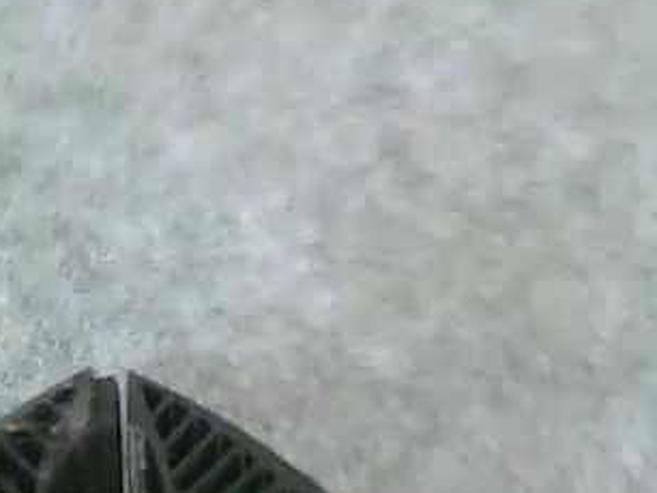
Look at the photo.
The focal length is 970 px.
I'd like the distance from the camera to the grey table at (x=366, y=88). A rough figure will do.
approximately 195 millimetres
At what distance from the camera does pixel (x=278, y=446) appear? A rough figure will do.
approximately 176 millimetres
Pixel (x=243, y=213) to the grey table at (x=366, y=88), how far? A rough figure will do.
approximately 37 millimetres
what depth is pixel (x=241, y=148) at
A rough figure will do.
approximately 180 millimetres
